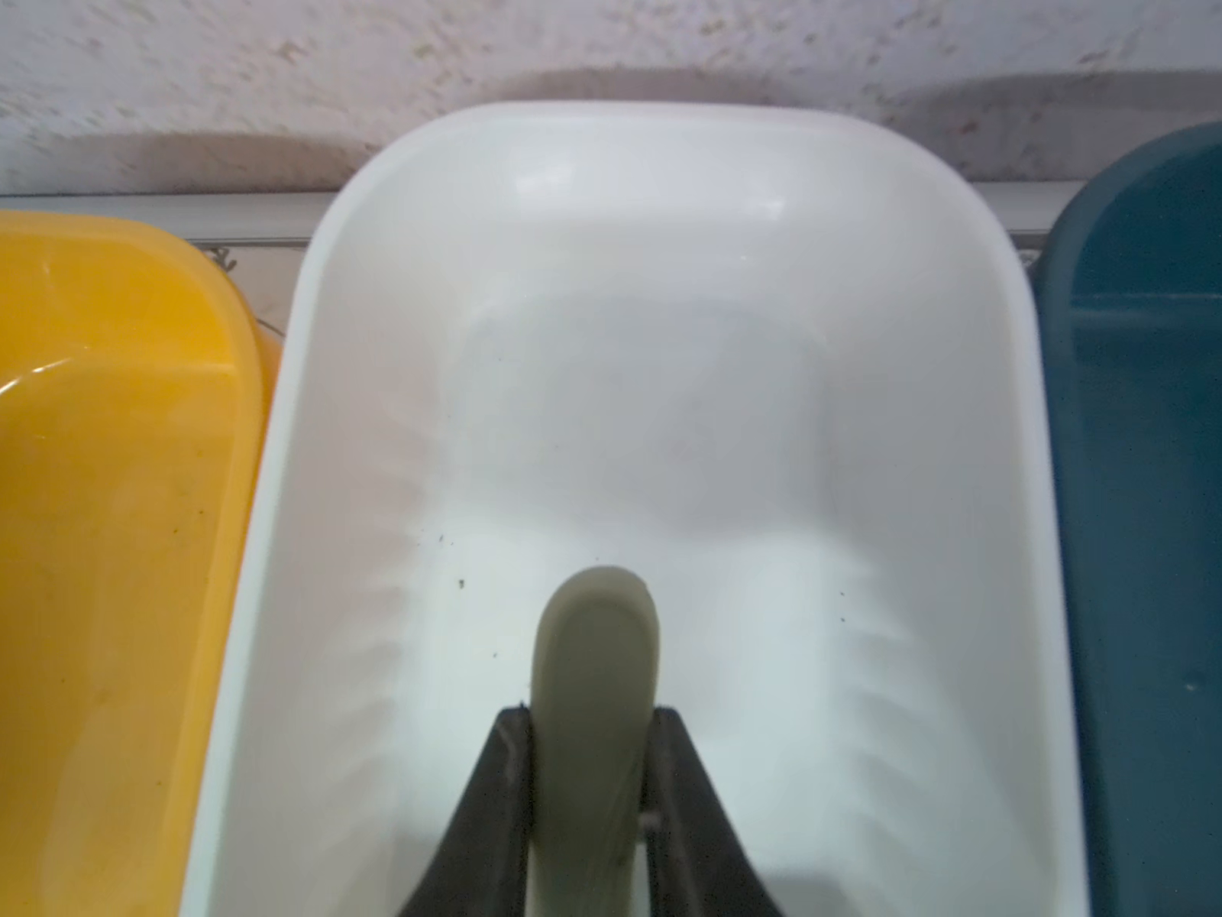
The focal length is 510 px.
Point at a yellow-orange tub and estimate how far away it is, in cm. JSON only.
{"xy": [59, 477], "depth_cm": 18.2}
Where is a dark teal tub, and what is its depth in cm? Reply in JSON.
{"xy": [1195, 477], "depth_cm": 16.1}
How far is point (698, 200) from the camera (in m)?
0.148
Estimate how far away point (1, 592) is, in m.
0.176
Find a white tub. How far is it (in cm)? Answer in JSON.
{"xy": [655, 198], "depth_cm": 14.9}
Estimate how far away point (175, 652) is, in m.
0.170
